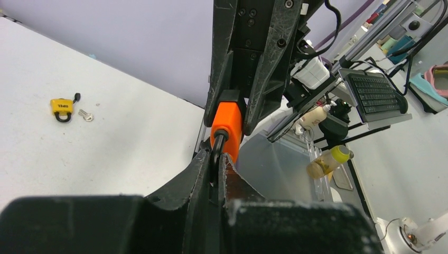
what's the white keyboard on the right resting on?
the keyboard is actually black, and it's on a stand or tray off to the right.

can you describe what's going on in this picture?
a black robot gripper is holding something bright orange over a white tabletop. a small lock and some keys lie on the table. off to the right there's a cluttered area with a keyboard, a bottle and other odds and ends.

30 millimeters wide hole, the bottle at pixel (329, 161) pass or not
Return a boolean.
false

